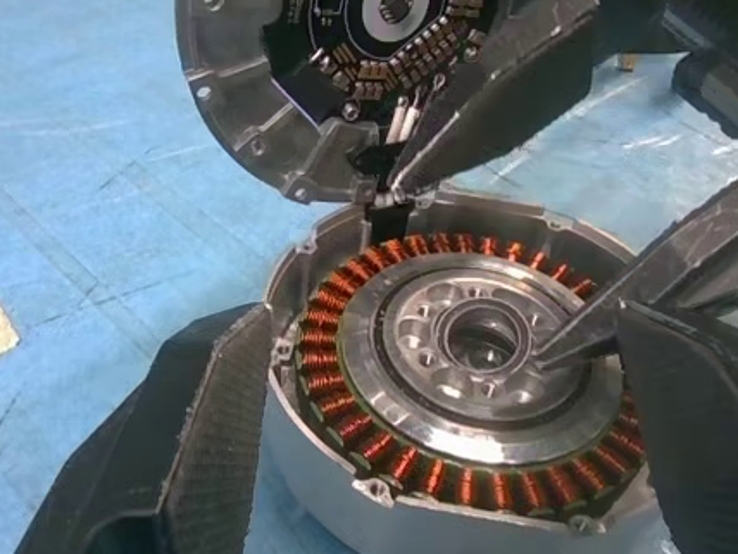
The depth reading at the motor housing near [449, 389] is 13.0 centimetres.
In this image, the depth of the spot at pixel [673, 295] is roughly 11.1 centimetres.
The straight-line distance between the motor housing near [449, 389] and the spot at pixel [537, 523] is 3.2 centimetres.
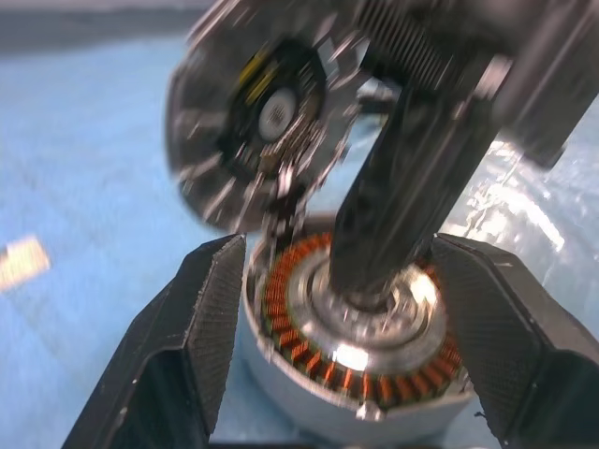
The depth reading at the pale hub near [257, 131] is 11.9 centimetres.
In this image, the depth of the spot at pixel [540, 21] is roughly 7.2 centimetres.
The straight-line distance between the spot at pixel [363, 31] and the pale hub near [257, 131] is 4.5 centimetres.
